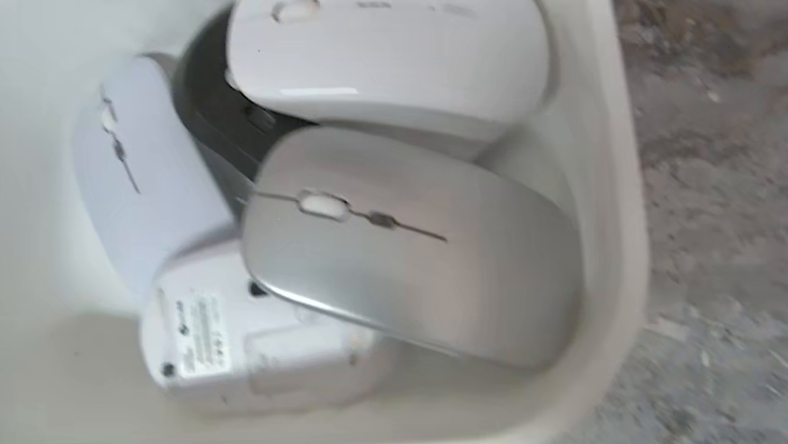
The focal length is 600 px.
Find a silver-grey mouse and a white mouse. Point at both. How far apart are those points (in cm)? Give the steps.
Silver-grey mouse: at (387, 235), depth ≈ 18.4 cm
White mouse: at (393, 40), depth ≈ 19.4 cm
Gap in the image plane ≈ 5.8 cm
Depth gap = 19.4 - 18.4 = 1.0 cm
Straight-line distance = √(gap in the image plane² + depth gap²) = √(5.8² + 1.0²) = 5.9 cm
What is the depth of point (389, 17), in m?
0.196
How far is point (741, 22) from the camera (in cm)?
20.7
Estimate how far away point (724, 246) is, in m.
0.202
